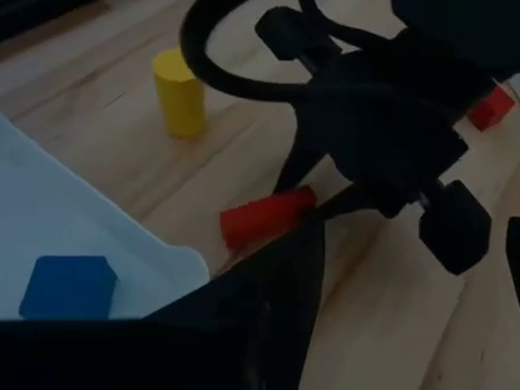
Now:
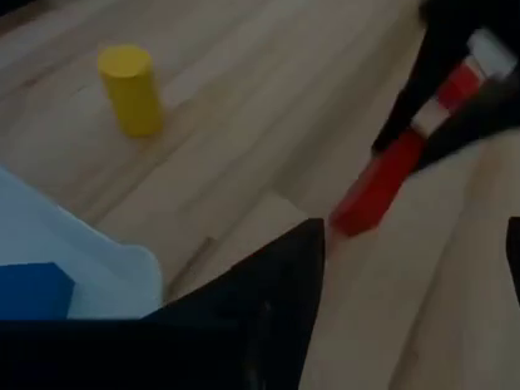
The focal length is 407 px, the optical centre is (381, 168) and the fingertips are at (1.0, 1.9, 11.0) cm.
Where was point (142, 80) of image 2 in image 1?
[189, 85]
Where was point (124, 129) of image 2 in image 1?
[171, 130]
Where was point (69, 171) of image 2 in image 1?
[119, 166]
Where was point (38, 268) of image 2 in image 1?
[88, 262]
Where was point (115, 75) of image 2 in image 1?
[167, 78]
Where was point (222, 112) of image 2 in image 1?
[262, 118]
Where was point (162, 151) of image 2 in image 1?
[206, 152]
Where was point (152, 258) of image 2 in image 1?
[203, 262]
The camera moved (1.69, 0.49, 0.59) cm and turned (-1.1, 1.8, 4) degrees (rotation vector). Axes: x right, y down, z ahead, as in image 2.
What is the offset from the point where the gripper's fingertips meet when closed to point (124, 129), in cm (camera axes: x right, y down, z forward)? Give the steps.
Match in image 1: (171, 130)
Lens distortion: small
Corrected for the turn = (171, 130) rotated by (1.1, -1.8, -4) degrees = (152, 137)
Shift in x = 152 − 124 = 28 px
Pixels from centre = 152 − 381 = -229 px
Depth = (focal length × move right − pixels from centre × move ahead) / shift = (407 × 1.69 − (-229) × 0.59) / 28 = (687.83 − (-135.11)) / 28 = 822.94 / 28 = 29.4 cm
Right of the camera = (x − centre x) × depth / focal length = (124 − 381) × 29.4 / 407 = -18.6 cm
Down from the camera = (y − centre y) × depth / focal length = (129 − 168) × 29.4 / 407 = -2.8 cm
Offset = (right, down, depth) − fingertips = (-18.6, -2.8, 29.4) − (1.0, 1.9, 11.0) = (-19.6, -4.7, 18.4) cm
Would closing now pinch that exact spot? no
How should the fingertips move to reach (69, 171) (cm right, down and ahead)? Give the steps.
Match in image 1: (119, 166)
Lens distortion: small
Corrected for the turn = (119, 166) rotated by (1.1, -1.8, -4) degrees = (101, 177)
Shift in x = 101 − 69 = 32 px
Pixels from centre = 101 − 381 = -280 px
Depth = (focal length × move right − pixels from centre × move ahead) / shift = (407 × 1.69 − (-280) × 0.59) / 32 = (687.83 − (-165.2)) / 32 = 853.03 / 32 = 26.7 cm
Right of the camera ≈ -20.7 cm
Down from the camera ≈ 0.2 cm
Offset = (right, down, depth) − fingertips = (-20.7, 0.2, 26.7) − (1.0, 1.9, 11.0) = (-21.7, -1.7, 15.7) cm
Would closing now pinch that exact spot? no
